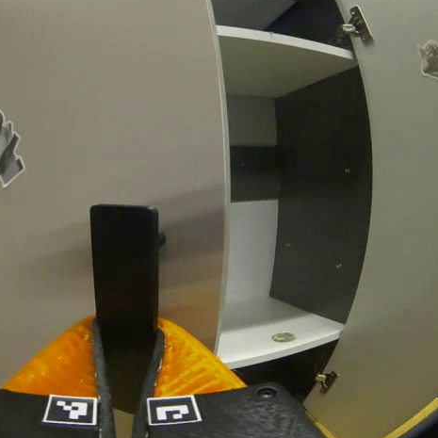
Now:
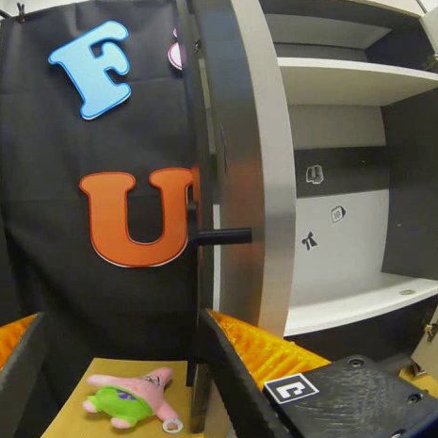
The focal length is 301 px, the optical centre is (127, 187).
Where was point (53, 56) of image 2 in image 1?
out of view
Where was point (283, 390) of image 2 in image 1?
on the gripper
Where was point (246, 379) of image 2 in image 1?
on the gripper
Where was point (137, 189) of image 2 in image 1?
out of view
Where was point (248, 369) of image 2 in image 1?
on the gripper
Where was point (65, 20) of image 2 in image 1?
out of view
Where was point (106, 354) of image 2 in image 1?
out of view
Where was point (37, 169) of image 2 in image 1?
out of view
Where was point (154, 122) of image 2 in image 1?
hidden
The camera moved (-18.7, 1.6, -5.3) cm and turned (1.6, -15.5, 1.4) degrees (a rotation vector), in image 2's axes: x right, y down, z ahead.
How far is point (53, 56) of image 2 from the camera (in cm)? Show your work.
Match in image 1: out of view, so can't triangulate
Depth ≈ 82.2 cm
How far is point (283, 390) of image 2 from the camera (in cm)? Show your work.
Match in image 1: it moves with the camera, so can't triangulate
Depth ≈ 5.9 cm
